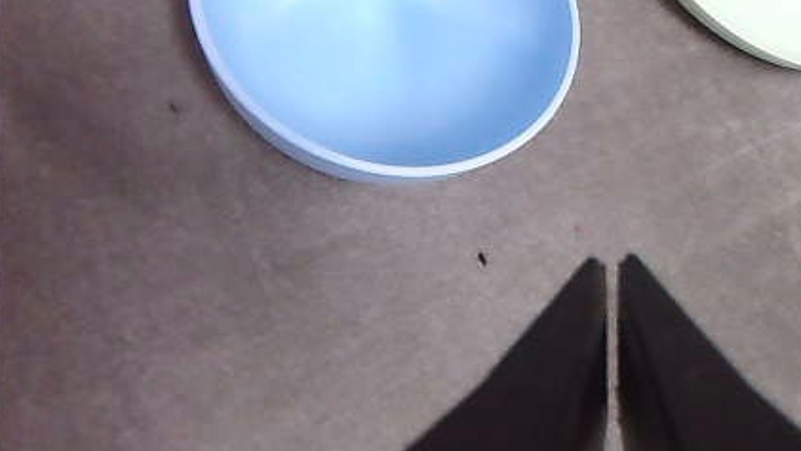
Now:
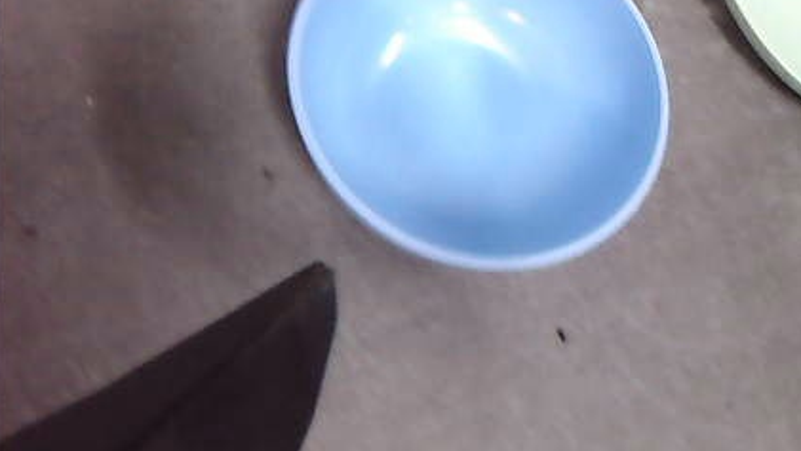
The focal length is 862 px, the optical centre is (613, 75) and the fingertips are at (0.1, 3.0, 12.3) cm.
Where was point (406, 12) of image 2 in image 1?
out of view
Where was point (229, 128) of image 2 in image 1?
[133, 64]
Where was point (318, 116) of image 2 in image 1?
[223, 40]
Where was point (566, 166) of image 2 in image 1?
[480, 92]
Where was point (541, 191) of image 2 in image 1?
[455, 112]
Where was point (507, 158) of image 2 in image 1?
[420, 86]
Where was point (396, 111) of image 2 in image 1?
[304, 38]
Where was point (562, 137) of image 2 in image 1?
[475, 67]
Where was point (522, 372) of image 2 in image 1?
[442, 293]
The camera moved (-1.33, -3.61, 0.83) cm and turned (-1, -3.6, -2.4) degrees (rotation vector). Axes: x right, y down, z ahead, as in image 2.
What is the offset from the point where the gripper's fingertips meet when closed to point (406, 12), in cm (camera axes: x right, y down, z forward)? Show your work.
Same point in image 1: out of view, so can't triangulate
Depth ~ 34.1 cm
Right of the camera = (x - centre x) * depth / focal length = (406 - 613) * 34.1 / 862 = -8.2 cm
Down from the camera = (y - centre y) * depth / focal length = (12 - 75) * 34.1 / 862 = -2.5 cm
Offset = (right, down, depth) - fingertips = (-8.2, -2.5, 34.1) - (0.1, 3.0, 12.3) = (-8.3, -5.5, 21.8) cm
Is that point where the fingertips would close? no
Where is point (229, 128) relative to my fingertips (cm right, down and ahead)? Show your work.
Same point in image 1: (133, 64)
Lens distortion: small
Corrected for the turn = (133, 64) rotated by (1, 3.6, 2.4) degrees = (203, 31)
Parallax in y = 31 - 128 = -97 px
Pixels from centre = 31 - 75 = -44 px
Depth = (focal length * move down - pixels from centre * move ahead) / parallax = (862 * (-3.61) - (-44) * 0.83) / (-97) = (-3111.82 - (-36.52)) / (-97) = -3075.3 / (-97) = 31.7 cm
Right of the camera = (x - centre x) * depth / focal length = (229 - 613) * 31.7 / 862 = -14.1 cm
Down from the camera = (y - centre y) * depth / focal length = (128 - 75) * 31.7 / 862 = 1.9 cm
Offset = (right, down, depth) - fingertips = (-14.1, 1.9, 31.7) - (0.1, 3.0, 12.3) = (-14.2, -1.1, 19.4) cm
Is that point where the fingertips would close? no
